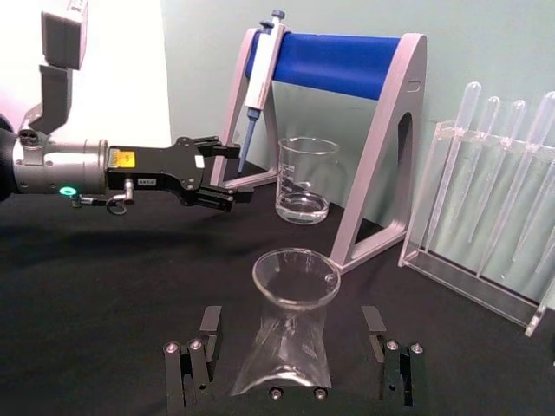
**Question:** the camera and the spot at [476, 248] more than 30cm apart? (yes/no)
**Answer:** yes

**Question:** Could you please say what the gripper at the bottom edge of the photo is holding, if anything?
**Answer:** Nothing, its fingers are open

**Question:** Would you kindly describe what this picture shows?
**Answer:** A robot arm reaches in from the left over a black surface holding clear lab vessels, a blue and grey stand with a pipette, and a clear rack of transfer pipettes.

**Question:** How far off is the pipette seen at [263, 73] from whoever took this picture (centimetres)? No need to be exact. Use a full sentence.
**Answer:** From the lens, the pipette seen at [263, 73] is about 49cm away.

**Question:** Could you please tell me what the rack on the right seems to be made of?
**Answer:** Clear plastic

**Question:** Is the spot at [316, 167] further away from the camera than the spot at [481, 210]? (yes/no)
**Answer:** yes

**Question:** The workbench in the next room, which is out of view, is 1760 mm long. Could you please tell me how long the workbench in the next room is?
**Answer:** 1760 mm

